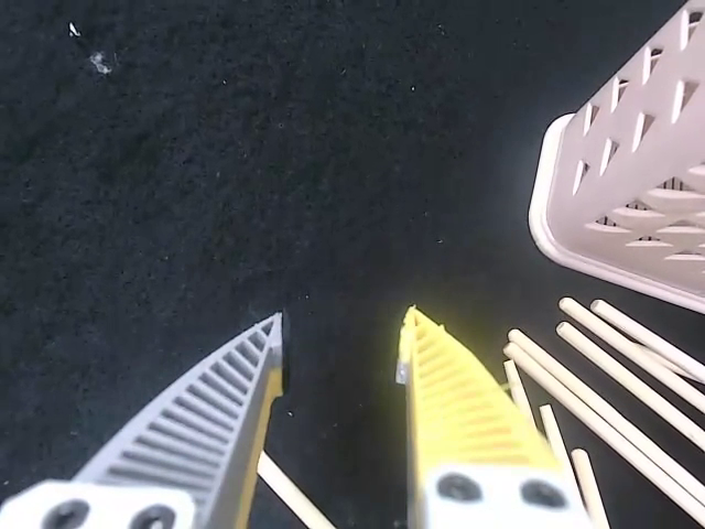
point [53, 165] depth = 18 cm.
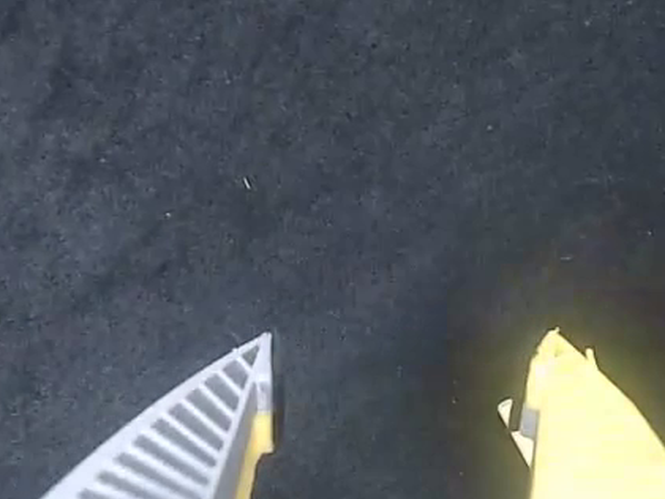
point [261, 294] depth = 19 cm.
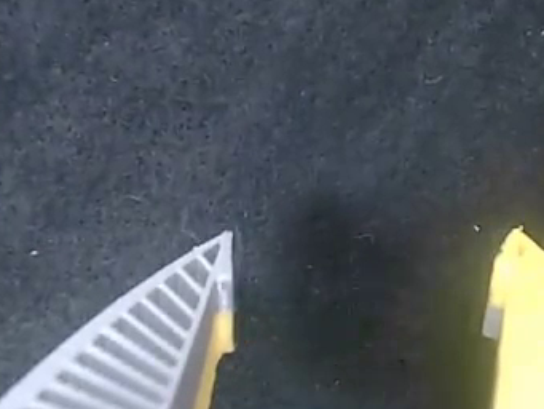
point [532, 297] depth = 11 cm.
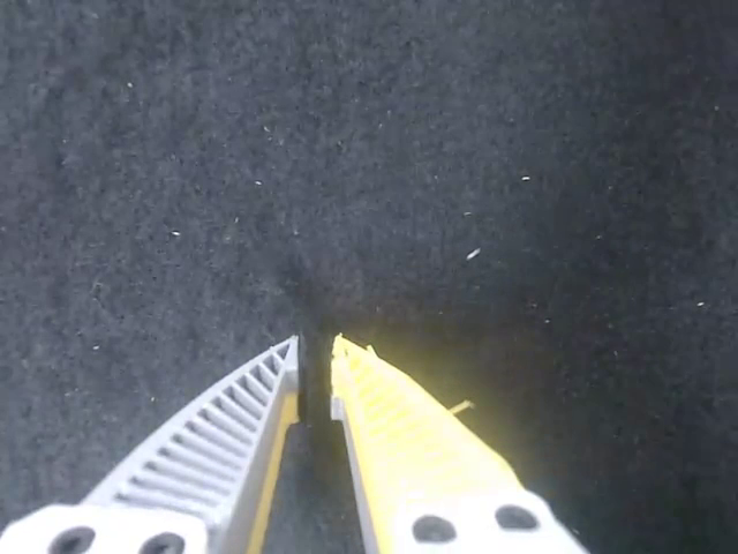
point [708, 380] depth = 13 cm.
